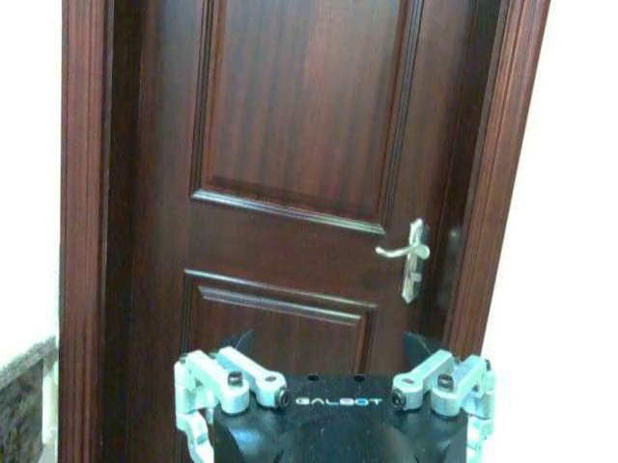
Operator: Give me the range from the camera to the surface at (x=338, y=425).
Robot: The depth is 0.113 metres.
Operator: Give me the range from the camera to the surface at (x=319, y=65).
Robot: The depth is 0.631 metres.
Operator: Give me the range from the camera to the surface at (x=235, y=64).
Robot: The depth is 0.626 metres.
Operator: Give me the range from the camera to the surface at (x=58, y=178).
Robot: The depth is 0.555 metres.
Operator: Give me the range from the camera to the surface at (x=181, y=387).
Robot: The depth is 0.151 metres.
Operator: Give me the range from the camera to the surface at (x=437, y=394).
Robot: The depth is 0.117 metres.
